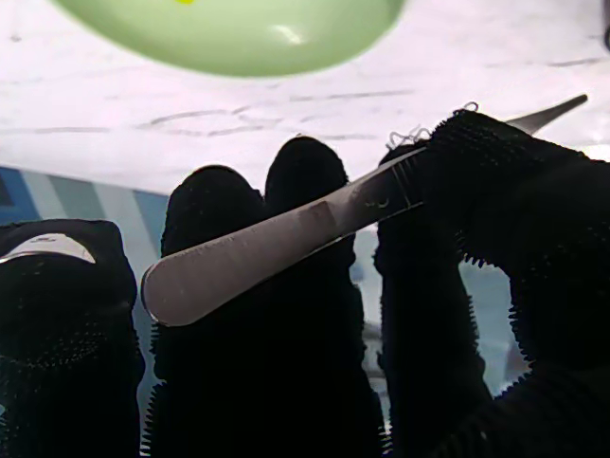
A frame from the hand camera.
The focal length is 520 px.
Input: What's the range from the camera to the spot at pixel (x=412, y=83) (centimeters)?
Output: 22.0 cm
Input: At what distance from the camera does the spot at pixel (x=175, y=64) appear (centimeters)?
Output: 18.0 cm
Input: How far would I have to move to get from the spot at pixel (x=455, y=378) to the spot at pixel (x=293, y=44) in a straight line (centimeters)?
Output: 12.1 cm
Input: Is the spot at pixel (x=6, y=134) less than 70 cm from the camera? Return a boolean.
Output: true
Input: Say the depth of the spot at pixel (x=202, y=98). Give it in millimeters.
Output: 249 mm
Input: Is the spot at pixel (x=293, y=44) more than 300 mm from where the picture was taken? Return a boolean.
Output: false
